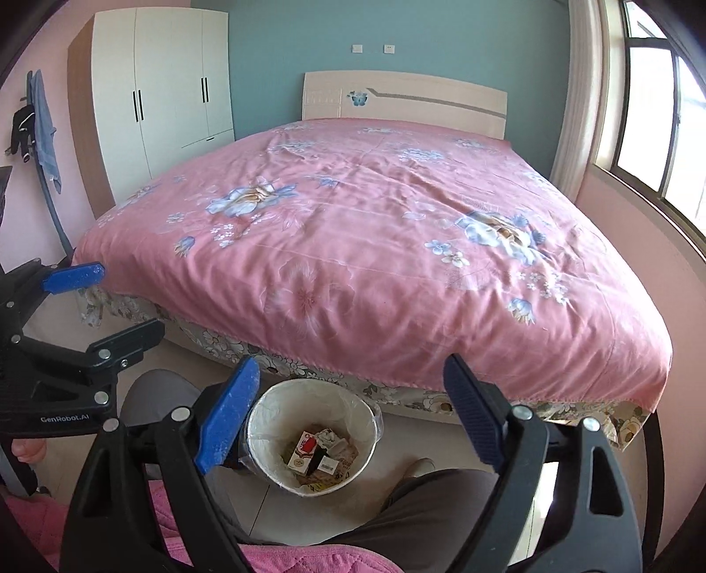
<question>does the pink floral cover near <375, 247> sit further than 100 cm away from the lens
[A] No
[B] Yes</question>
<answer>[A] No</answer>
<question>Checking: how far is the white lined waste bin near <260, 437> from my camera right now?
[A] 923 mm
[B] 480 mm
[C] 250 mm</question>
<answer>[B] 480 mm</answer>
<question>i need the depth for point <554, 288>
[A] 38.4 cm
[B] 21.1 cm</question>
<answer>[A] 38.4 cm</answer>
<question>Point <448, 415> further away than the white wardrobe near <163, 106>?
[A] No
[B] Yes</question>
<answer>[A] No</answer>
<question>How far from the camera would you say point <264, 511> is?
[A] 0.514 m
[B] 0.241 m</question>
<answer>[A] 0.514 m</answer>
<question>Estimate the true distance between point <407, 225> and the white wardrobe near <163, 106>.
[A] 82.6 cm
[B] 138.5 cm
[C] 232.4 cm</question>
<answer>[C] 232.4 cm</answer>
